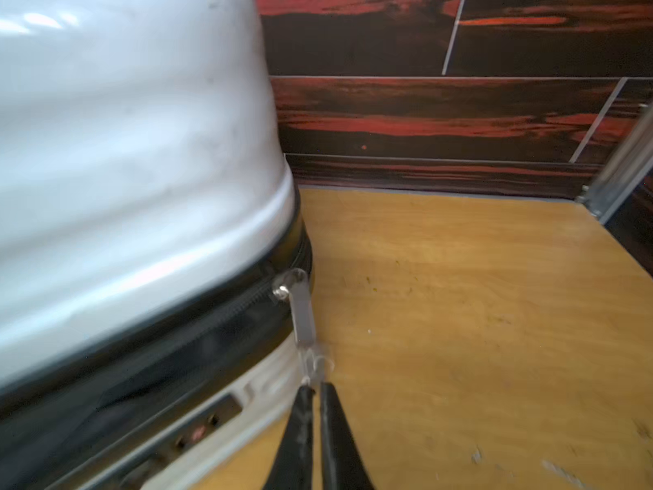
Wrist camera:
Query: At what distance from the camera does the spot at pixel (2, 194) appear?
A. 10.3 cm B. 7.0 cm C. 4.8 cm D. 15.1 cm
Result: B. 7.0 cm
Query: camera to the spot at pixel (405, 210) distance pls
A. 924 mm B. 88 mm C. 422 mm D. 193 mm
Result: C. 422 mm
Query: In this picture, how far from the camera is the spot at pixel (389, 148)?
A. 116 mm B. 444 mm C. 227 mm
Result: B. 444 mm
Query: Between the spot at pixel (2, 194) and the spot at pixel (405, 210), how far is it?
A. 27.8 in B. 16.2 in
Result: B. 16.2 in
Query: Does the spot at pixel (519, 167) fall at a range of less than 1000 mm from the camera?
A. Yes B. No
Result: A. Yes
